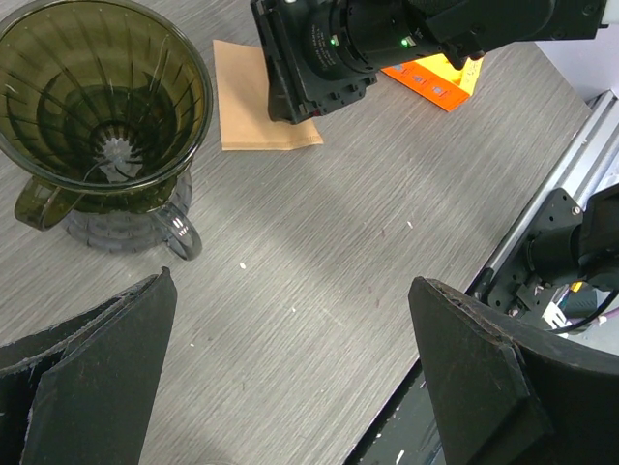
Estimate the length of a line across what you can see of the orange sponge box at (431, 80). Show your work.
True size ≈ 9.8 cm
Opposite edges: (386, 74), (474, 87)
Size in pixels = √((474 − 386)² + (87 − 74)²) = 89 px
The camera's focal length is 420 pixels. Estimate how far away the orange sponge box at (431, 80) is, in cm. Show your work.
Depth = focal length × true size ÷ size in pixels = 420 × 9.8 ÷ 89 = 46.2 cm
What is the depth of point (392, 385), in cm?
40.7
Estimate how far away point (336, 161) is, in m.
0.436
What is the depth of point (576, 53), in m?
0.604
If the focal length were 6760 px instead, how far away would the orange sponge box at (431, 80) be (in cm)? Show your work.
Depth = focal length × true size ÷ size in pixels = 6760 × 9.8 ÷ 89 = 744.4 cm
